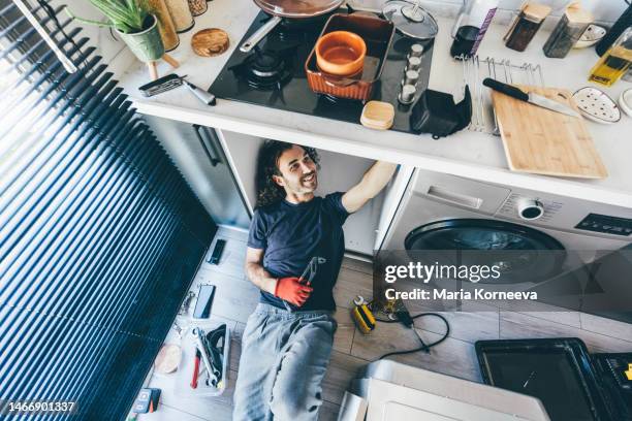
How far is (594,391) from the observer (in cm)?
125

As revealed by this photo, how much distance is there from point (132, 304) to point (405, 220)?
1.22m

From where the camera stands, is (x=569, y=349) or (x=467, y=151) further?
(x=569, y=349)

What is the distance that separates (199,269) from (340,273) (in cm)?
80

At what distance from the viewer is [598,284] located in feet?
4.63

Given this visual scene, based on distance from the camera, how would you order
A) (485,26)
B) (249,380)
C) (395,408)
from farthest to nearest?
(249,380)
(485,26)
(395,408)

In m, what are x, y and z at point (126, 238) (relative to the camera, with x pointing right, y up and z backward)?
(-0.77, -0.12, -1.30)

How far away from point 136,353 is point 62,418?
1.15 feet

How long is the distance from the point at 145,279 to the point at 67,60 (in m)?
0.93

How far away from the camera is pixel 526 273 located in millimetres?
1312

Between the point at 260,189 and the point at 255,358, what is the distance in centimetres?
70

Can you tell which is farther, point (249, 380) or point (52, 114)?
point (249, 380)

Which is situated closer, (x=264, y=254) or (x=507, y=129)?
(x=507, y=129)

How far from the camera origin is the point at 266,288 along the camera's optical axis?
136cm

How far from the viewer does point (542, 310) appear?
1.64 m

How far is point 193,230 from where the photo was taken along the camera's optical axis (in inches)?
68.5

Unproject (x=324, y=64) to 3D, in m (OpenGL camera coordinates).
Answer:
(0.02, 0.40, -0.89)

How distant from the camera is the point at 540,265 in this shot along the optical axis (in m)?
1.21

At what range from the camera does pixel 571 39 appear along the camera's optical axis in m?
0.99

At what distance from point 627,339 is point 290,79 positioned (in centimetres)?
195

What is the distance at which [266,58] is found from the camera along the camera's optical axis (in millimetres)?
1019

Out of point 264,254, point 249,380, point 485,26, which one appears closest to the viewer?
point 485,26

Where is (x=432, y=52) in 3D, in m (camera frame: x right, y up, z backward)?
(0.39, 0.53, -1.08)
